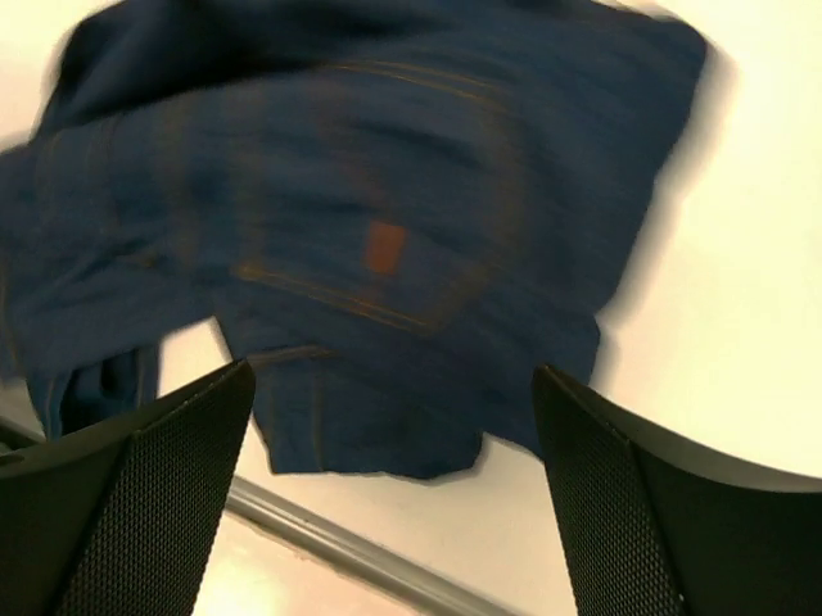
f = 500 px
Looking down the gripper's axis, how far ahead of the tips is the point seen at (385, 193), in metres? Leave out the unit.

0.149

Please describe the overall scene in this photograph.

A crumpled dark blue garment with orange-brown stitching and a small orange-brown patch lies on a pale surface. Two dark, textured gripper fingers enter from the lower corners, and a grey bar or edge runs diagonally along the bottom. The image is somewhat blurred.

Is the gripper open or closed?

The gripper is open.

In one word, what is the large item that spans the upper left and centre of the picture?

Garment

